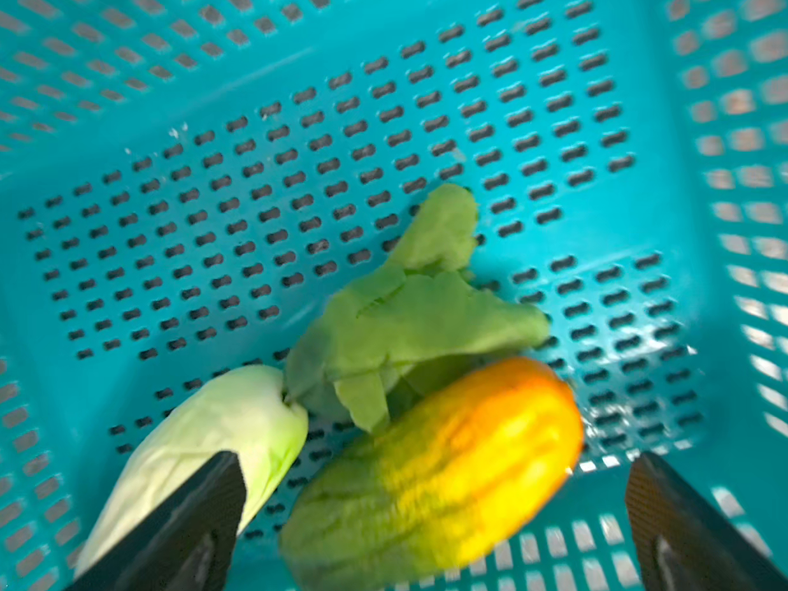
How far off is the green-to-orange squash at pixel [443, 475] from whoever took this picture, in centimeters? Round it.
About 14 centimeters.
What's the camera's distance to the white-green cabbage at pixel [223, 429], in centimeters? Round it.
15 centimeters from the camera.
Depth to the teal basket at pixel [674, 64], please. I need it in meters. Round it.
Close to 0.15 meters.
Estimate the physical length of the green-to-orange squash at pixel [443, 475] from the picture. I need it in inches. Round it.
Best guess, 4 inches.
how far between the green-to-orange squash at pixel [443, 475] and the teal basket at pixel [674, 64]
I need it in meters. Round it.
~0.15 meters
